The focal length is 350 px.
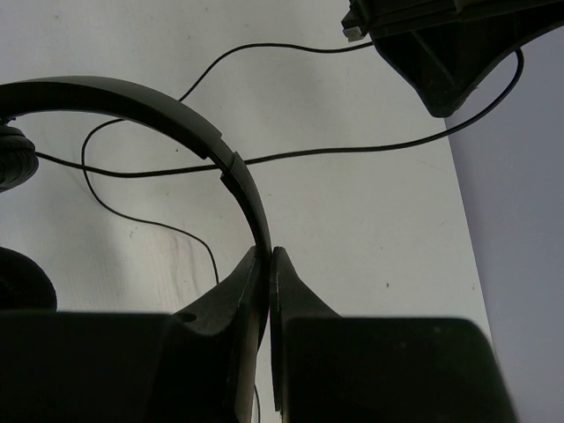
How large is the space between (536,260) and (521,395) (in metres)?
0.253

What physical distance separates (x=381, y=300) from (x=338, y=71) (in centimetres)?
34.2

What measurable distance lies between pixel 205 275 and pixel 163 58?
0.249m

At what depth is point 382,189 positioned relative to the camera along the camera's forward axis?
525 millimetres

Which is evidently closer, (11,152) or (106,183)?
(11,152)

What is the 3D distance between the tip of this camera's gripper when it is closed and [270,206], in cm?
28.5

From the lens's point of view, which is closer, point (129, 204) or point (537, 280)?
point (129, 204)

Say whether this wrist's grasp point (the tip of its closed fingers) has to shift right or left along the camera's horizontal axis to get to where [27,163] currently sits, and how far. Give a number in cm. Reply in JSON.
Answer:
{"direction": "left", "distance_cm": 9.4}

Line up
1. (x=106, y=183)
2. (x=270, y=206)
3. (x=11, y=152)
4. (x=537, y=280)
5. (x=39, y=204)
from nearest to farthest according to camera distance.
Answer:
(x=11, y=152)
(x=39, y=204)
(x=106, y=183)
(x=270, y=206)
(x=537, y=280)

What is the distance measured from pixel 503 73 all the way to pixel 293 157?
367 millimetres

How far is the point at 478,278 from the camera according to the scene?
614 mm

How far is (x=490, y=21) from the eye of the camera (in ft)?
0.478

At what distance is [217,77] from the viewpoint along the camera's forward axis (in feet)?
1.362

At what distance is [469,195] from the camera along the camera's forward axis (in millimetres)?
614

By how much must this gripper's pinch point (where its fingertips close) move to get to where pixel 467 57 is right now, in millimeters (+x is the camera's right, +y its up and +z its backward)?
(97, 94, -17)

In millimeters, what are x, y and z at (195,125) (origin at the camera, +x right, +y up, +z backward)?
(-29, 30, -114)

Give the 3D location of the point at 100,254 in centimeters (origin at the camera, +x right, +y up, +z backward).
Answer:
(-18.0, -3.7, -33.8)

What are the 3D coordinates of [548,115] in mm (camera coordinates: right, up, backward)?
(380, 145, -487)

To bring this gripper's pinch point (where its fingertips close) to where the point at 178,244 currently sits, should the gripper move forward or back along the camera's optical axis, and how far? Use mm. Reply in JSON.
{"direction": "forward", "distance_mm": 226}

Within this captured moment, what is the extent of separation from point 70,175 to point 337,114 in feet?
1.138

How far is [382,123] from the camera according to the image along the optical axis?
53.9cm

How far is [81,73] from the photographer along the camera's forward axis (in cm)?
34.6

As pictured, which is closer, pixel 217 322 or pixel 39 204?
pixel 217 322

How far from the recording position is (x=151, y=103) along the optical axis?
107 mm

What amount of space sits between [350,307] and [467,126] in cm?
38.0

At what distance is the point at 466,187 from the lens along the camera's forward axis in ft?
2.015

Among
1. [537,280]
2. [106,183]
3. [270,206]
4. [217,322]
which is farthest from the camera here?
[537,280]
